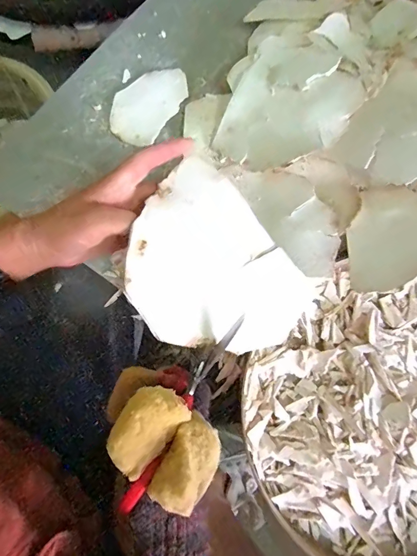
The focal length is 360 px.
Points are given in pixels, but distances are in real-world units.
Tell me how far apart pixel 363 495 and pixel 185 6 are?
0.636m

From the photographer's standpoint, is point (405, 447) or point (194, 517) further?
point (405, 447)

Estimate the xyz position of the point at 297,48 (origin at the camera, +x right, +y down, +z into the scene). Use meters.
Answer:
(0.101, -0.261, 0.412)

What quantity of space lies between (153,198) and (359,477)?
33.0 centimetres

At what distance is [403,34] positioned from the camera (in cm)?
39.4

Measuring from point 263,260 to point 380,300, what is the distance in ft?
0.494

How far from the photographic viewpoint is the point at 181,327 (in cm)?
30.1

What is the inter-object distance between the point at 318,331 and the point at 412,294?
0.356 ft

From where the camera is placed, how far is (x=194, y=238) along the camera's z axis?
0.312 meters

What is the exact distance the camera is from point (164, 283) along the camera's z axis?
0.301 metres

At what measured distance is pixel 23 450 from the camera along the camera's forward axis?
1.033 ft

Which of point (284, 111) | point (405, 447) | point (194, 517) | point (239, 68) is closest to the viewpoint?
point (194, 517)

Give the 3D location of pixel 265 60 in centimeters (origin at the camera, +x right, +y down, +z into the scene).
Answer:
(6.6, -25.4, 42.3)

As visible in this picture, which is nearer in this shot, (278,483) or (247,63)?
(278,483)

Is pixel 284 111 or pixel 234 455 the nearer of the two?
pixel 284 111

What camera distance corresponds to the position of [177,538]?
0.255 meters

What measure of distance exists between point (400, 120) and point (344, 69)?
0.079 m

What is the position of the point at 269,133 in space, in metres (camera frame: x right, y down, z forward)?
(0.068, -0.160, 0.402)

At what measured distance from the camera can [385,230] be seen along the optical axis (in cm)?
36.6

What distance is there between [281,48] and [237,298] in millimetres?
309

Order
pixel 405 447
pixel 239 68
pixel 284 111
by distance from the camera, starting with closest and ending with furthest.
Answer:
pixel 405 447 < pixel 284 111 < pixel 239 68

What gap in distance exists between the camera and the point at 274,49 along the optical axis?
0.424m

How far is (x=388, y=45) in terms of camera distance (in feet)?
1.317
